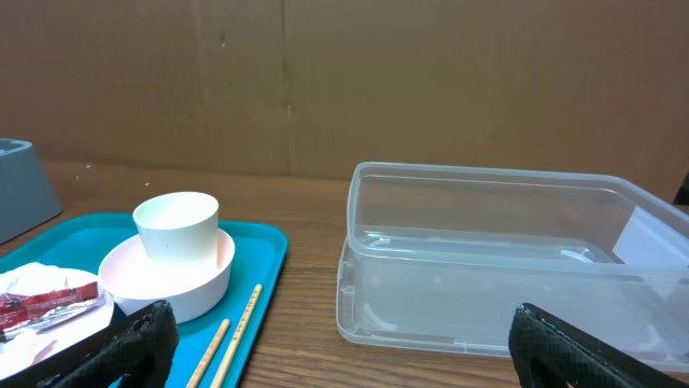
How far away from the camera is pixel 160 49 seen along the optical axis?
0.575m

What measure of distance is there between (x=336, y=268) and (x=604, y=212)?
323mm

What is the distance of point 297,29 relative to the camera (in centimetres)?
53.7

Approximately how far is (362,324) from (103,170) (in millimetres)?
591

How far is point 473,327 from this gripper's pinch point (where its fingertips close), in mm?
252

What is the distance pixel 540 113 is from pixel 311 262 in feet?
1.407

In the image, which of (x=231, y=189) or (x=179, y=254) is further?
(x=231, y=189)

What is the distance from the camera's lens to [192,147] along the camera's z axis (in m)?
0.649

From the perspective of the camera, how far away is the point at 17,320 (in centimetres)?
28.8

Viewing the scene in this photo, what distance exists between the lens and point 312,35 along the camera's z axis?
538 mm

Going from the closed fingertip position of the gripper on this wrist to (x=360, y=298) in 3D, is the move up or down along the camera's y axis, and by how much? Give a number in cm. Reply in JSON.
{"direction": "down", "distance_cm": 5.7}

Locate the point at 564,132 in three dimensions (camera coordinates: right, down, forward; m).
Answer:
(0.359, -0.097, 0.558)

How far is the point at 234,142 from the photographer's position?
2.084 ft

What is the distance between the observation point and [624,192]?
38.6 cm

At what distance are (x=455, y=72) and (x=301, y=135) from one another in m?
0.271

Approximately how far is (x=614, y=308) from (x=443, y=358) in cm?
14.1

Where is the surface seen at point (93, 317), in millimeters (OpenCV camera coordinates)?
(-222, 112, 310)

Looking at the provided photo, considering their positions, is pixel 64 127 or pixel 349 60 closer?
pixel 349 60

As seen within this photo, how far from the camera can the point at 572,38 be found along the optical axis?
499 millimetres

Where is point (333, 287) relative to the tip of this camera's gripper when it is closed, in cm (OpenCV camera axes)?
(-0.9, 6.8, 28.7)

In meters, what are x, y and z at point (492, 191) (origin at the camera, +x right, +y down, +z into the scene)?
(0.183, -0.001, 0.422)

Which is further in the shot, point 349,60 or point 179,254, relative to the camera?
point 349,60

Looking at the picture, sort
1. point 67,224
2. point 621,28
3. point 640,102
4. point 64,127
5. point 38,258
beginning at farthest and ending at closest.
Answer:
point 64,127, point 640,102, point 621,28, point 67,224, point 38,258

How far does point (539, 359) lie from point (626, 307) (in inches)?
10.53

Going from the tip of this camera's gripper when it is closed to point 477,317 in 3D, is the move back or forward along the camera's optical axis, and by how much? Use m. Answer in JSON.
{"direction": "forward", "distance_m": 0.201}

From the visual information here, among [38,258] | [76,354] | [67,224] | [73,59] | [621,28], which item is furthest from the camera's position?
[73,59]

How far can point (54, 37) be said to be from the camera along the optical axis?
0.589 m
